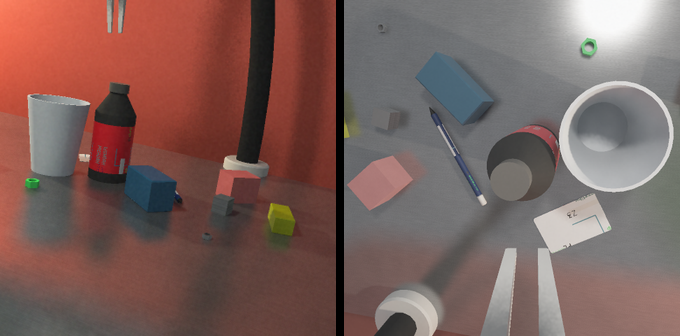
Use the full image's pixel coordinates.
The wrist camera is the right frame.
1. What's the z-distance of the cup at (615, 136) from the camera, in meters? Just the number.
0.327
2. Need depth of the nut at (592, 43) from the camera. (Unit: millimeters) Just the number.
308
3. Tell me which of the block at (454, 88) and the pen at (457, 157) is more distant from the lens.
pen
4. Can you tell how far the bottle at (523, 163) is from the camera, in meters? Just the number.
0.221
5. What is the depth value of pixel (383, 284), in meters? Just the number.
0.449
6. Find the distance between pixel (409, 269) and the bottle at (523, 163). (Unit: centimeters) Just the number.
30.5
